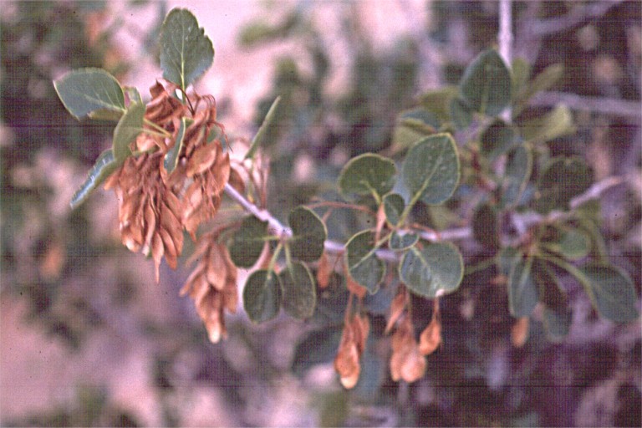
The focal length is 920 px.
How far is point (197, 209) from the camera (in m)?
0.370
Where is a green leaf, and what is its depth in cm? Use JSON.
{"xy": [184, 48], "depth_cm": 38.2}
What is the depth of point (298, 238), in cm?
42.2
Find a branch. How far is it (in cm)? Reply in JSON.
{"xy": [428, 236], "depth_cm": 43.1}
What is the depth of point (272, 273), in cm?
43.0
